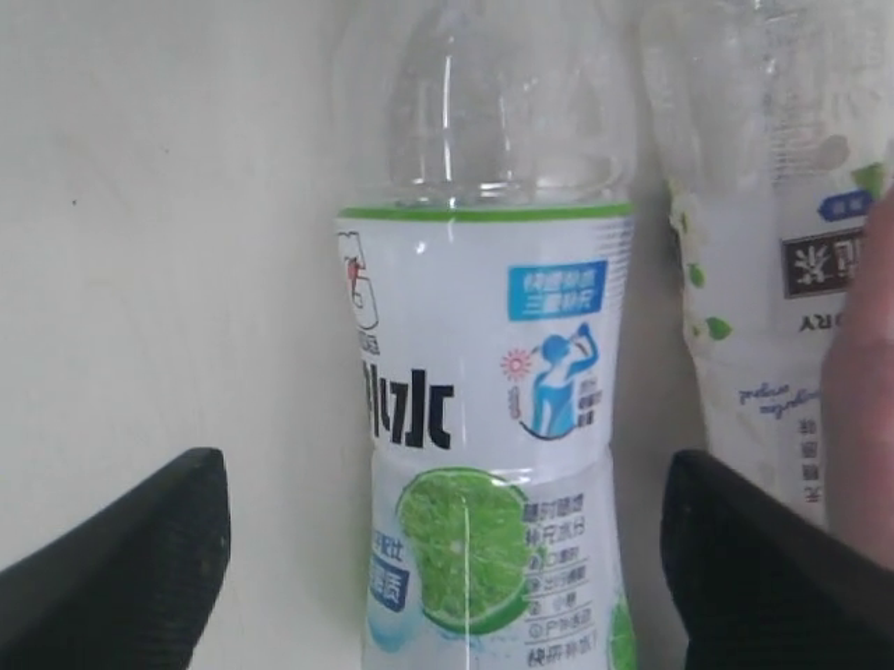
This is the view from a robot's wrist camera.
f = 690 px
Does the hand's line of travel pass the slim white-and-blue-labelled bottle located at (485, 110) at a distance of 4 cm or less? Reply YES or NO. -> NO
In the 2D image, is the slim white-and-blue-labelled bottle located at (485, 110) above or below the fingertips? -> above
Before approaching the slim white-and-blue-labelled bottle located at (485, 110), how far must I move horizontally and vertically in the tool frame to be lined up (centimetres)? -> right by 0.7, up by 6.3
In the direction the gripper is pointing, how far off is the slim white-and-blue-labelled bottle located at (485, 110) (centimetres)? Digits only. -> 4.2
